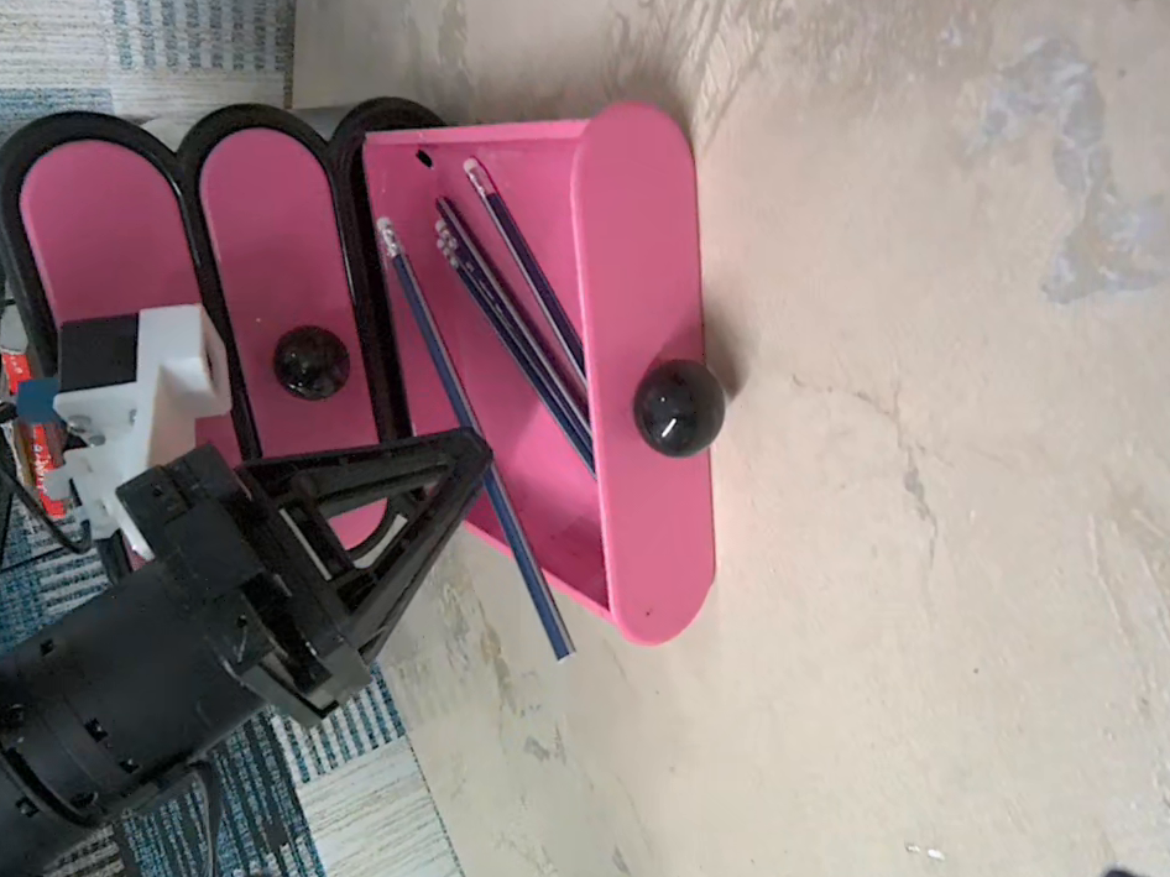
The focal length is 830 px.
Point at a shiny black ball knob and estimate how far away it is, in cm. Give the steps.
Position in the image: (677, 407)
Endpoints: (635, 408), (725, 408)
Span in the image = 725 - 635 = 90 px
True span ≈ 3.0 cm
Distance = focal length * true span / span in the image = 830 * 3.0 / 90 = 27.7 cm
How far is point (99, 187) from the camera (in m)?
0.310
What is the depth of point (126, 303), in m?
0.326
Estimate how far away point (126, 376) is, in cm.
28.5
